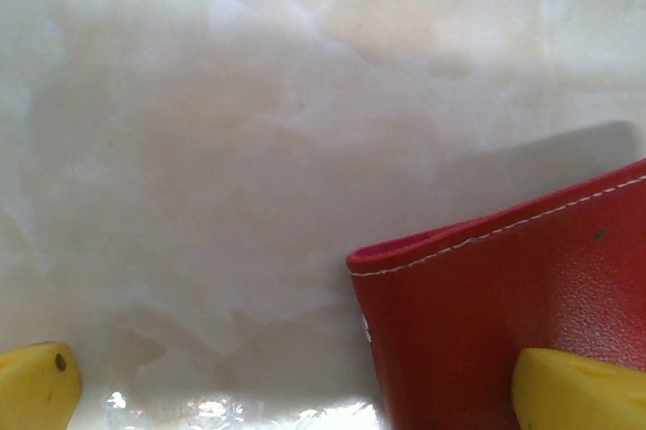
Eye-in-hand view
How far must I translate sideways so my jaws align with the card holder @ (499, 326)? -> right by 4.2 cm
